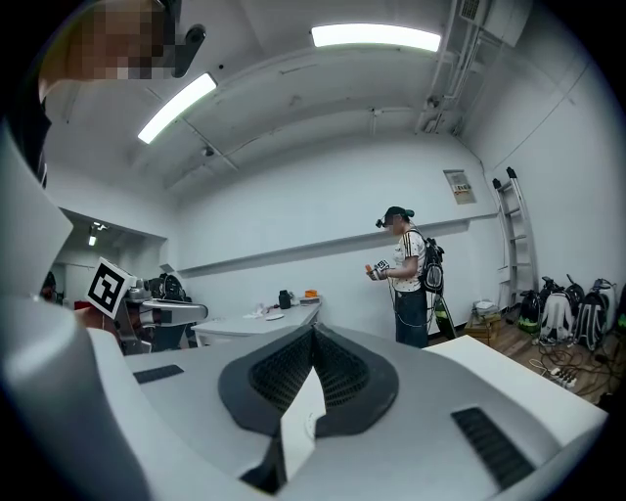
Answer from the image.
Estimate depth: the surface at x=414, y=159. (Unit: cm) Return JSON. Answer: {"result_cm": 170.0}
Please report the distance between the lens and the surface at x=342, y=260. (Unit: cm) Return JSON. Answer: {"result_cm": 184.0}
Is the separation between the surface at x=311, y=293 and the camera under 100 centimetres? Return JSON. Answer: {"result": false}
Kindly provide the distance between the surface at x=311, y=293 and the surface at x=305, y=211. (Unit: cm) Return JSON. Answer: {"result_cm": 104.3}
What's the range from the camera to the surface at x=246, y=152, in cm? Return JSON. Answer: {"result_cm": 198.8}
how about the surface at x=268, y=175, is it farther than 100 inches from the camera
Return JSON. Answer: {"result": false}
